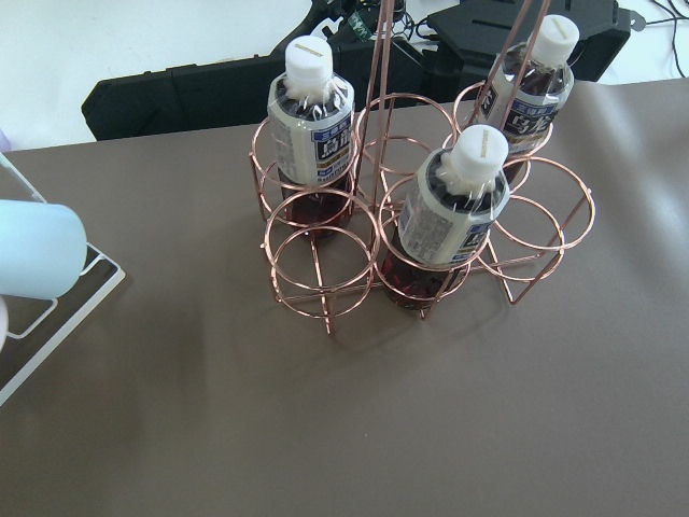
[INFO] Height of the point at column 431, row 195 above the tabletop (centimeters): 18
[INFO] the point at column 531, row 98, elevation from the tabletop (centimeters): 18
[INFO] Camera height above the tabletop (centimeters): 45
